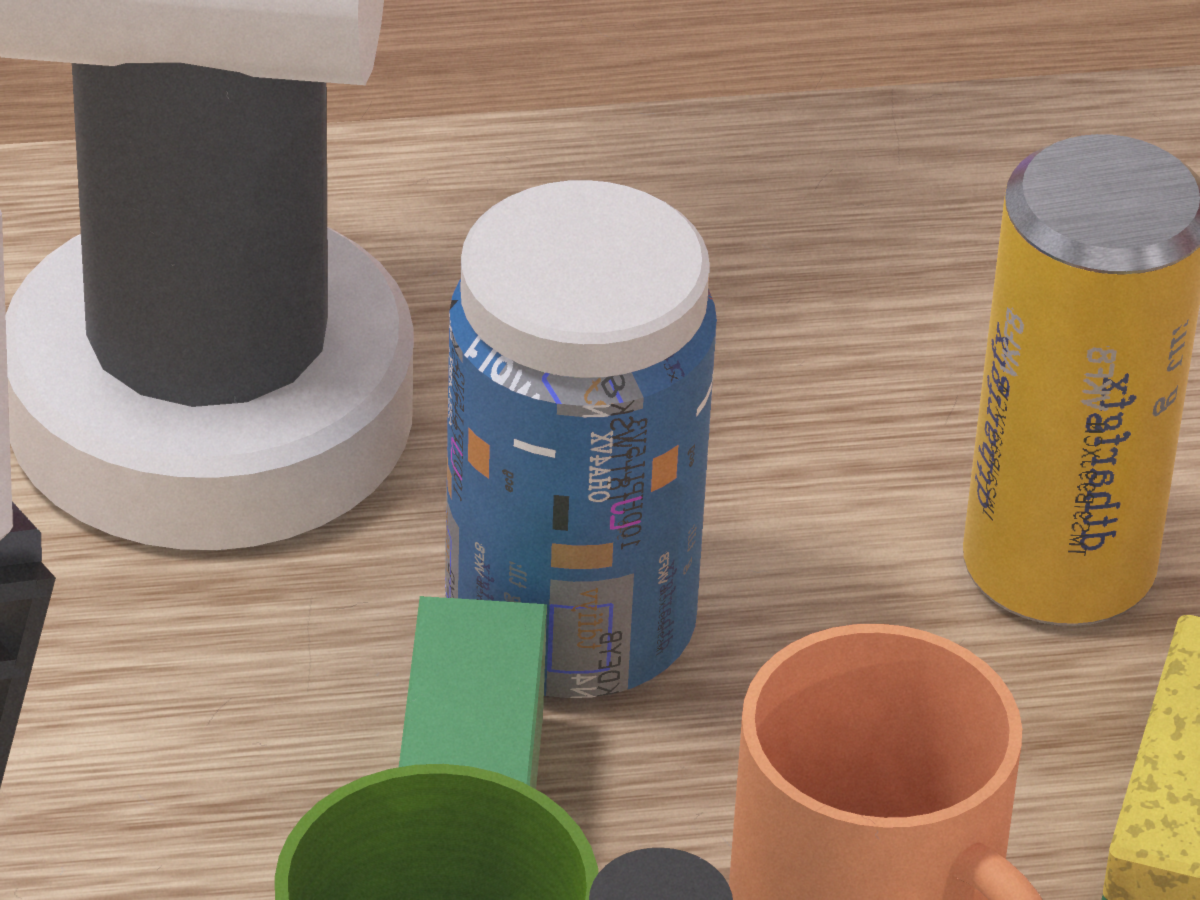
Question: Is the spot at x=583, y=103 further away from the camera than the spot at x=1054, y=411? Format: JSON
Answer: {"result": true}

Question: How far is the jar at x=582, y=426 from where the picture was taken in metres? Format: JSON
Answer: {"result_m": 1.19}

Question: Which is closer to the camera if you compare the spot at x=331, y=107 and the can at x=1084, y=378? Format: JSON
Answer: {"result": "can at x=1084, y=378"}

Question: Tell me how far into the scene the spot at x=1076, y=589 sits, measured from the camera. Give it in metres. Format: JSON
Answer: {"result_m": 1.28}

Question: From this vantage point, how far off is the spot at x=353, y=247 in metres? Format: JSON
Answer: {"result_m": 1.34}

